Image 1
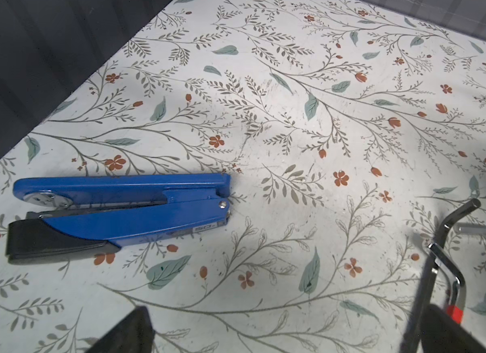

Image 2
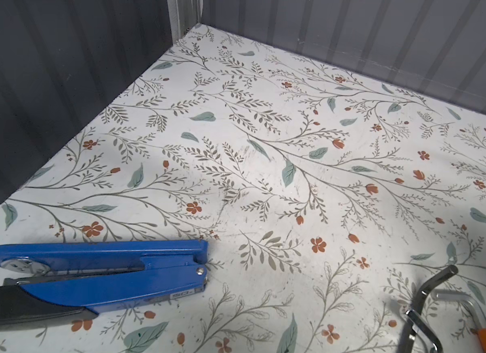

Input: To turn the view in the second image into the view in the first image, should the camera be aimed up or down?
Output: down
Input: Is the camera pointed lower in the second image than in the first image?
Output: no
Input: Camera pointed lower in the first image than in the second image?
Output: yes
